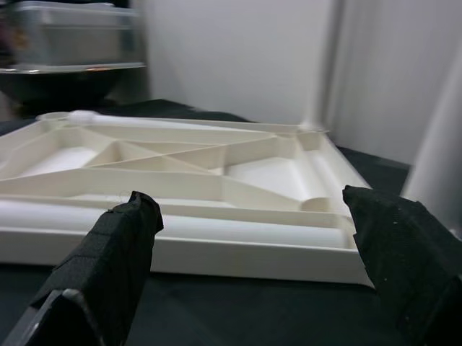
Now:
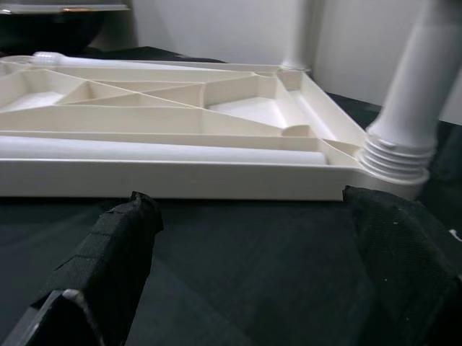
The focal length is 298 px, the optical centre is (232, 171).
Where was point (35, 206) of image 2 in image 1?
hidden
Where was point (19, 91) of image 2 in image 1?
[54, 150]
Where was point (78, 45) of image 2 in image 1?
[95, 98]
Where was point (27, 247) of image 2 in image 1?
hidden
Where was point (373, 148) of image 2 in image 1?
hidden
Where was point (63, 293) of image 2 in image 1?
on the gripper
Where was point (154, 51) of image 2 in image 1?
[168, 103]
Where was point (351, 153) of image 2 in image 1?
hidden
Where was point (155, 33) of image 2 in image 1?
[169, 87]
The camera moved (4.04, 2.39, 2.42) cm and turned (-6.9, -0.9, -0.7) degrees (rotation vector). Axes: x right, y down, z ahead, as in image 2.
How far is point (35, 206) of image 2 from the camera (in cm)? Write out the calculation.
Match in image 1: hidden, so can't triangulate
Depth by eye ~ 23.1 cm
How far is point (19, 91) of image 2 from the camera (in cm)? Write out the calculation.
Match in image 1: (54, 150)
Lens distortion: small
Without the rotation = (54, 150) rotated by (6.9, 0.9, 0.7) degrees = (58, 112)
Parallax in x = 58 - 19 = 39 px
Pixels from centre = 58 - 232 = -174 px
Depth = (focal length * move right - pixels from centre * move ahead) / parallax = (298 * 4.04 - (-174) * 2.42) / 39 = (1203.92 - (-421.08)) / 39 = 1625 / 39 = 41.7 cm
